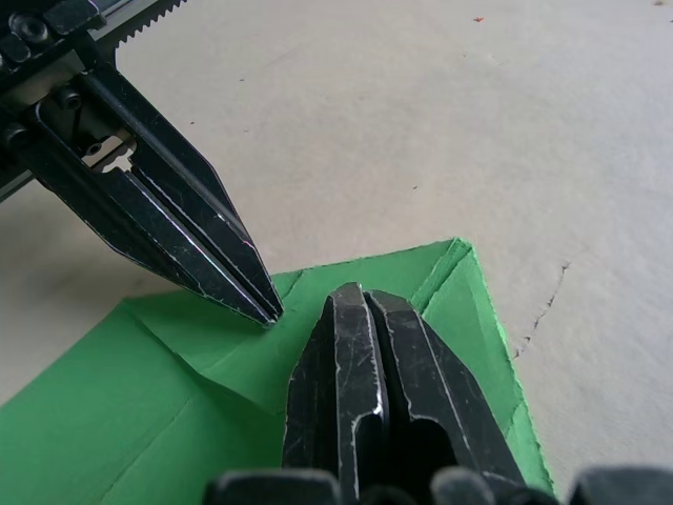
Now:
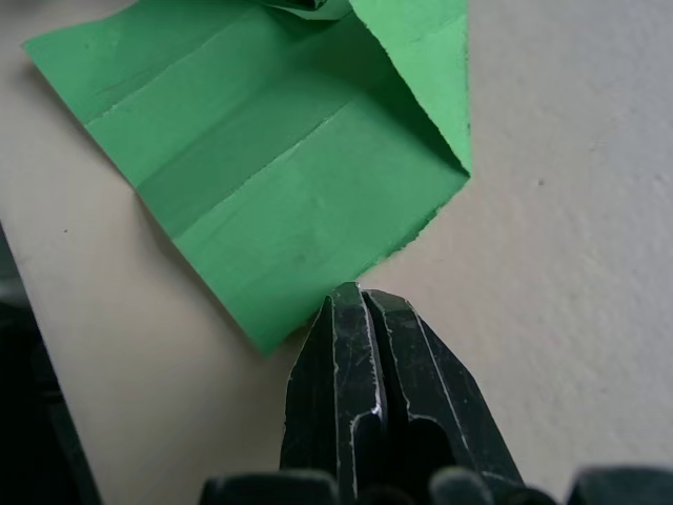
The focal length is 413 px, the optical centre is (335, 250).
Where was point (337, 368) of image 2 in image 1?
on the gripper
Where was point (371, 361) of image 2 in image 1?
on the gripper
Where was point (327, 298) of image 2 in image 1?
on the gripper
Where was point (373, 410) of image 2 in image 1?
on the gripper
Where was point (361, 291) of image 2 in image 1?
on the gripper
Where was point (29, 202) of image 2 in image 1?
out of view
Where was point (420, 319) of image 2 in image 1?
on the gripper
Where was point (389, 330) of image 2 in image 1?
on the gripper
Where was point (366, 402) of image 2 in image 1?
on the gripper
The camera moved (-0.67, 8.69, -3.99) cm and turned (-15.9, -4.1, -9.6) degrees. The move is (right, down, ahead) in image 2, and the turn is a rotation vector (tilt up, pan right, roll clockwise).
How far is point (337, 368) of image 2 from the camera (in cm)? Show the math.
Match in image 1: it moves with the camera, so can't triangulate
Estimated depth ~ 6.3 cm
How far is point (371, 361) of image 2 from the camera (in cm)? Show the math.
Match in image 1: it moves with the camera, so can't triangulate
Estimated depth ~ 6.5 cm
